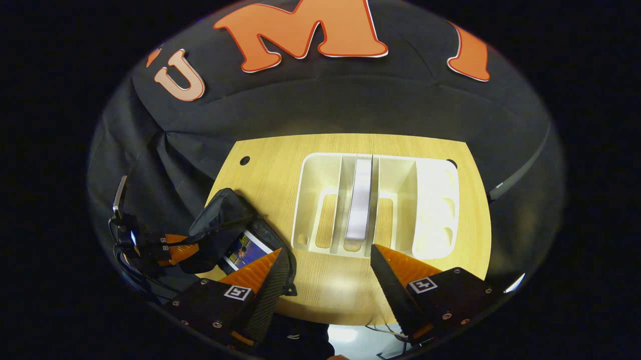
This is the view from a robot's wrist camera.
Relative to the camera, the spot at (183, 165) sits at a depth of 28.5 in.
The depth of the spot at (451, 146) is 18.4 in.
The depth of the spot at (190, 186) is 29.7 in.
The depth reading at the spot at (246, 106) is 18.2 in.
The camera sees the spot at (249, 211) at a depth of 18.5 in.
